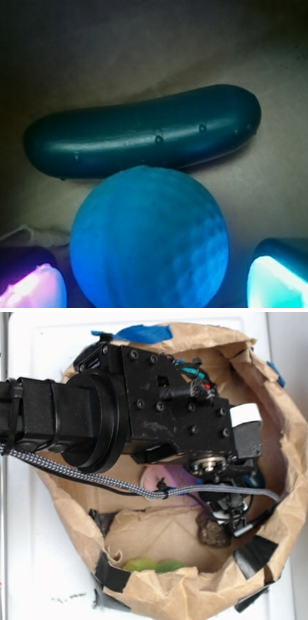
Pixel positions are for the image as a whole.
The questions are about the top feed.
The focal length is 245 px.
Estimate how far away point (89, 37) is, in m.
0.072
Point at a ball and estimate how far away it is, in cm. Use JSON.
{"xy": [149, 249], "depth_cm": 5.8}
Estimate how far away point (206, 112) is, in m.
0.071
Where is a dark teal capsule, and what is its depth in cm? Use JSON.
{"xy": [144, 131], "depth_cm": 7.2}
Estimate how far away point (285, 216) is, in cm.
8.1
